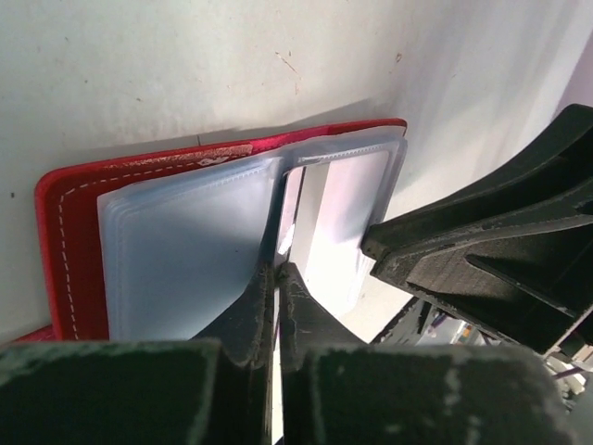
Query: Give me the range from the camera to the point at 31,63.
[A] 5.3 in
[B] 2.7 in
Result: [B]
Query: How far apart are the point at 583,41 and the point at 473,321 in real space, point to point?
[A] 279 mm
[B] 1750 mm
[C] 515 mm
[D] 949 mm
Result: [C]
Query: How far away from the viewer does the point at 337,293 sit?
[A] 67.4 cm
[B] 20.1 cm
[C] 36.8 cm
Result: [B]
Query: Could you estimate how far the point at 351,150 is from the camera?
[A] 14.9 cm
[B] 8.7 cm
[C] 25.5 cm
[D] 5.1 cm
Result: [A]
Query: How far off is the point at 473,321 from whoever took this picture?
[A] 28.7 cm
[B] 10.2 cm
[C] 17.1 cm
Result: [C]
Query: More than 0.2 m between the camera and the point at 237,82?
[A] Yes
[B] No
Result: [B]
